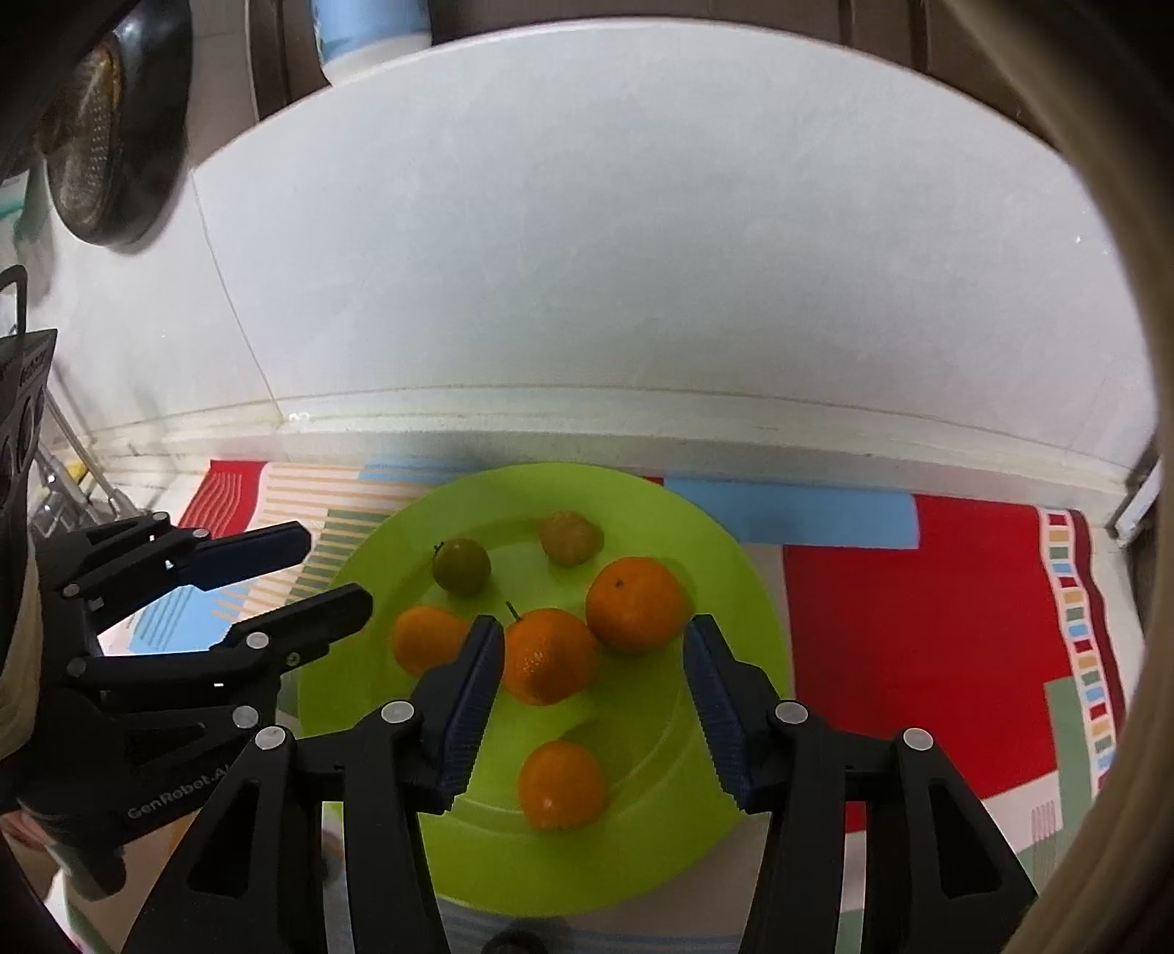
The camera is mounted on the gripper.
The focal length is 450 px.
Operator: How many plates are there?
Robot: One plate
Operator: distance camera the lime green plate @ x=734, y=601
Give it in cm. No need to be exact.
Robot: 19 cm
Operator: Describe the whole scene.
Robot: A plate of assorted round fruit sits on a colorful patterned cloth, up against a pale wall. Black gripper fingers reach in from the bottom, and another black gripper is visible on the left. A dark pan-like object hangs at the upper left.
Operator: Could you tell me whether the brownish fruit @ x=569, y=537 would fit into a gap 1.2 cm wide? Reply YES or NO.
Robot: NO
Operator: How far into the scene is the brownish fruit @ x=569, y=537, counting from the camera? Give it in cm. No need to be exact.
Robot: 21 cm
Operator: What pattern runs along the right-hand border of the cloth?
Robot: A strip of small colored blocks
